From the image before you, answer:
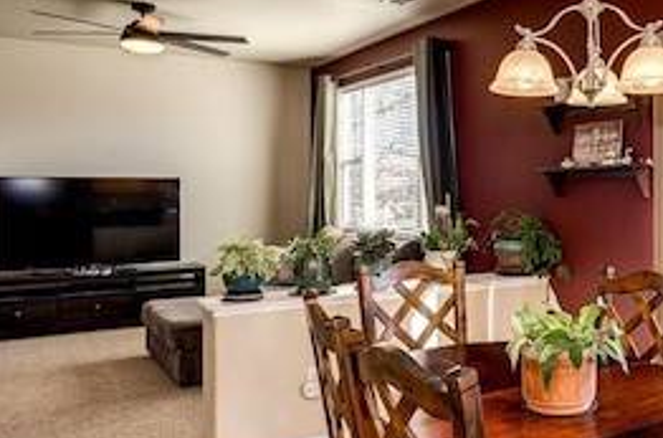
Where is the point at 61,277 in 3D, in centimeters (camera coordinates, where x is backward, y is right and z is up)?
(-687, -227, -52)

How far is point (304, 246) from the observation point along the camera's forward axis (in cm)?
388

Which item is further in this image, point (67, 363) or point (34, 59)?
point (34, 59)

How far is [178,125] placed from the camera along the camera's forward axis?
7.57 m

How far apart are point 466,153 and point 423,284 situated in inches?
100

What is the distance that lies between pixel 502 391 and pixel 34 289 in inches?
221

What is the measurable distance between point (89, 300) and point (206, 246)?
1266 mm

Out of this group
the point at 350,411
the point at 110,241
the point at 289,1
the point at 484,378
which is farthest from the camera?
the point at 110,241

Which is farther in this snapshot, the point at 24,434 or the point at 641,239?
the point at 24,434

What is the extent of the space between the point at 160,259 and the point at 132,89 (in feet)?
5.47

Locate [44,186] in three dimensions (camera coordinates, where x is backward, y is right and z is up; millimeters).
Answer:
(-6862, -2403, 285)

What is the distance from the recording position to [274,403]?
359 cm

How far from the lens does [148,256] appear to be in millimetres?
7192

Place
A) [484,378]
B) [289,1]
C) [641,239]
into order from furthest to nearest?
[289,1]
[641,239]
[484,378]

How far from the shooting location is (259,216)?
791 cm

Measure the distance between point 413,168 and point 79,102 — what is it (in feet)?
10.9

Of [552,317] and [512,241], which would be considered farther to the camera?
[512,241]

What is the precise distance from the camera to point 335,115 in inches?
277

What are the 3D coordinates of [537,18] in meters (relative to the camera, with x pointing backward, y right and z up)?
(-4.25, 1.30, 1.25)

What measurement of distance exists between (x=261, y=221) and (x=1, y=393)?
3369 mm

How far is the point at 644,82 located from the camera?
1.79m

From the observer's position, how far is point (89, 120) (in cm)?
728

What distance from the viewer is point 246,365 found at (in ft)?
11.6
